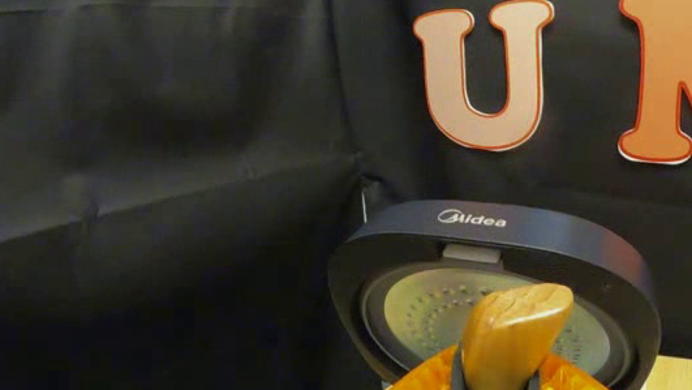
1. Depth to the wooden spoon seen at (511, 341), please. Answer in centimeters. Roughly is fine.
9 centimeters
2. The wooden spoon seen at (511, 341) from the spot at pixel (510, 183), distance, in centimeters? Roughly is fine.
68 centimeters
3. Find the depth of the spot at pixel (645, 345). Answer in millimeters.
166 millimeters
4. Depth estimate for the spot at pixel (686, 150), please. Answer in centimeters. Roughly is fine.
45 centimeters
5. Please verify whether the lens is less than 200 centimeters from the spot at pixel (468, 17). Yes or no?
Yes
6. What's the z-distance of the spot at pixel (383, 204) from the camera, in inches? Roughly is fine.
40 inches
